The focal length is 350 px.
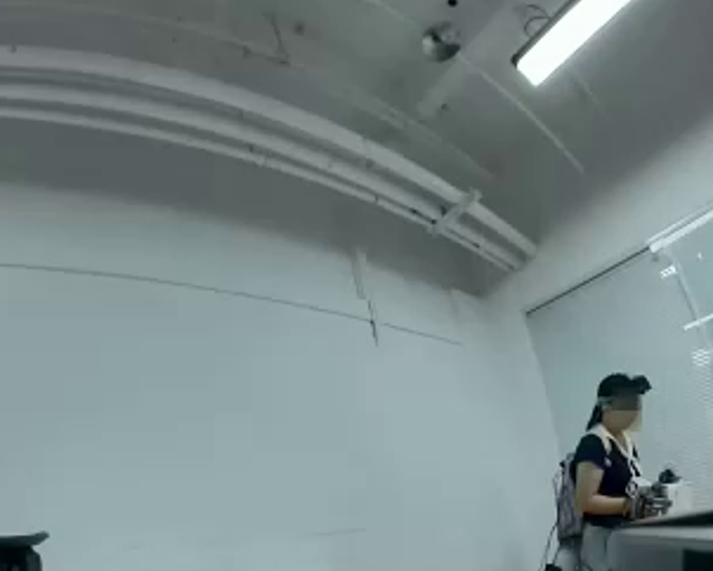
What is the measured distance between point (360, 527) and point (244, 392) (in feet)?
2.64

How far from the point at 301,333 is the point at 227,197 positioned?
3.018ft

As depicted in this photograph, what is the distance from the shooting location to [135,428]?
100.9cm

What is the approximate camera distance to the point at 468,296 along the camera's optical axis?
3200mm

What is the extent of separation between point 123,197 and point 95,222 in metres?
0.25

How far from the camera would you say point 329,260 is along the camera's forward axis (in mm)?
2244

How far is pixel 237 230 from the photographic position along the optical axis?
1.92 meters

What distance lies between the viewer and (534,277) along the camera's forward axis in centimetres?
302.5

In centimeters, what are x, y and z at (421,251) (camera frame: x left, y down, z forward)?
(-50.9, -27.3, 307.4)

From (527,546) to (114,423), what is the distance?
2782mm

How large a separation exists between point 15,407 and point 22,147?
1470 millimetres

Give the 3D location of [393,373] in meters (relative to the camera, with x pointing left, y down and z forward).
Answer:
(-0.218, 0.479, 2.042)

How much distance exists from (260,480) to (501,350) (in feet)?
7.72

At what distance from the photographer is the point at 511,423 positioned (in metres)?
2.67

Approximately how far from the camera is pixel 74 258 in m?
1.23

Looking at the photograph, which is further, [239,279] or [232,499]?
[239,279]

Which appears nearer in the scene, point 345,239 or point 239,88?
point 239,88

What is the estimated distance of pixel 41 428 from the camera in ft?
2.60

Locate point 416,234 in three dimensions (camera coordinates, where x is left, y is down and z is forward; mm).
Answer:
(-489, -413, 3178)

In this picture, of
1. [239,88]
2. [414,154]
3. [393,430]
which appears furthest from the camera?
[414,154]

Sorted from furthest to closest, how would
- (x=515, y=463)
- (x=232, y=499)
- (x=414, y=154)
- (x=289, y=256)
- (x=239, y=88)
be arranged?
(x=414, y=154)
(x=515, y=463)
(x=289, y=256)
(x=239, y=88)
(x=232, y=499)

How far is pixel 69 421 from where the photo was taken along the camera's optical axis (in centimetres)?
87.0

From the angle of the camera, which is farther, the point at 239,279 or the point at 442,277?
the point at 442,277
